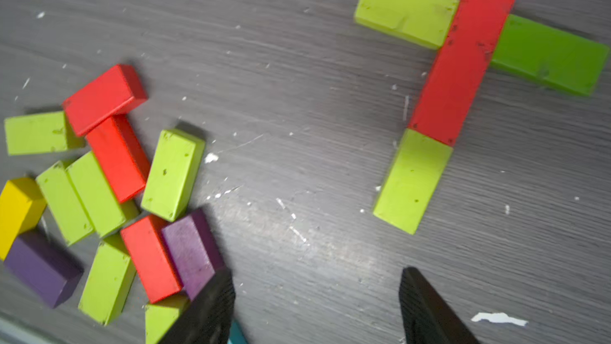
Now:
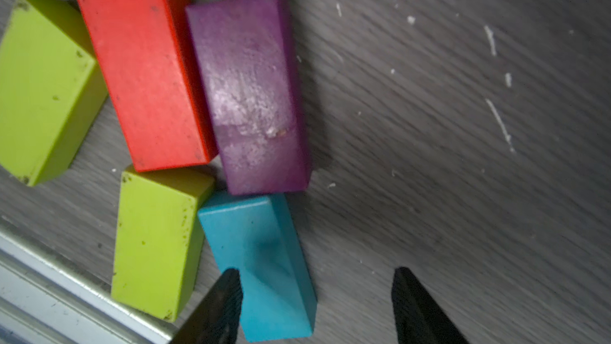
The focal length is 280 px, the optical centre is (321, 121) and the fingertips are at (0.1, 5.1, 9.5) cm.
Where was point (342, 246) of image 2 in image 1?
[256, 316]
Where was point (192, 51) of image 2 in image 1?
[166, 244]
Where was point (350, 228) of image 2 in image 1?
[256, 304]
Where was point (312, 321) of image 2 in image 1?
out of view
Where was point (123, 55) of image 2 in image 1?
[141, 252]
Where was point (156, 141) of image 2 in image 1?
[157, 285]
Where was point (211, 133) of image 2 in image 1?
[179, 276]
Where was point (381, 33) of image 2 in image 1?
[240, 212]
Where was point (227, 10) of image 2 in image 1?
[178, 224]
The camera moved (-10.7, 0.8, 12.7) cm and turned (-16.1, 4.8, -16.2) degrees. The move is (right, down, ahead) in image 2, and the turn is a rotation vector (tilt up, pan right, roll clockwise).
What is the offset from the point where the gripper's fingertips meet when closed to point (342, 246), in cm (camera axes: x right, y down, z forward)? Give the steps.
Match in image 1: (256, 316)
Lens distortion: small
Without the rotation = (256, 316) rotated by (16.1, -4.8, 16.2) degrees = (204, 195)
Disparity in x = 204 − 342 = -138 px
Pixels from centre = 204 − 321 = -117 px
Depth = (focal length × move right − pixels from centre × move ahead) ÷ disparity = (280 × (-10.7) − (-117) × 12.7) ÷ (-138) = (-2996 − (-1485.9)) ÷ (-138) = -1510.1 ÷ (-138) = 10.9 cm
Right of the camera ≈ 0.8 cm
Down from the camera ≈ 4.5 cm
From the fingertips = (right, down, depth) − fingertips = (0.8, 4.5, 10.9) − (0.1, 5.1, 9.5) = (0.7, -0.6, 1.4) cm
Between the fingers? maybe
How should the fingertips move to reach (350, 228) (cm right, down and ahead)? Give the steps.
Match in image 1: (256, 304)
Lens distortion: small
Without the rotation = (256, 304) rotated by (16.1, -4.8, 16.2) degrees = (206, 186)
Disparity in x = 206 − 350 = -144 px
Pixels from centre = 206 − 321 = -115 px
Depth = (focal length × move right − pixels from centre × move ahead) ÷ disparity = (280 × (-10.7) − (-115) × 12.7) ÷ (-144) = (-2996 − (-1460.5)) ÷ (-144) = -1535.5 ÷ (-144) = 10.7 cm
Right of the camera ≈ 1.1 cm
Down from the camera ≈ 3.8 cm
From the fingertips = (right, down, depth) − fingertips = (1.1, 3.8, 10.7) − (0.1, 5.1, 9.5) = (1.0, -1.3, 1.2) cm
Between the fingers? no
